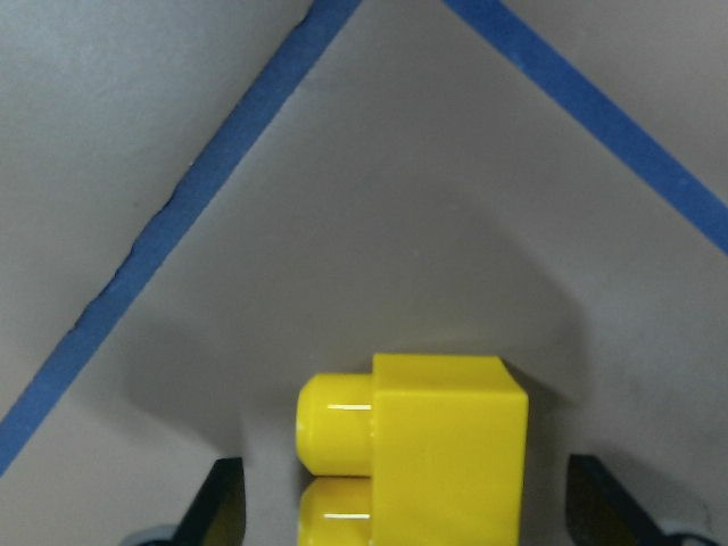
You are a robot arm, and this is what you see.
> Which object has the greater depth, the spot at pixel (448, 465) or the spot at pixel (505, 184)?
The spot at pixel (505, 184).
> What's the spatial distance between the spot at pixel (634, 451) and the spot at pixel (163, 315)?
About 15.1 cm.
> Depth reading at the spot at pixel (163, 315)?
About 15.2 cm.
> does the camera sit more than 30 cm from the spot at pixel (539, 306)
No.
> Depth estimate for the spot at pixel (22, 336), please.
About 15.1 cm.
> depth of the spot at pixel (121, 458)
About 16.0 cm.
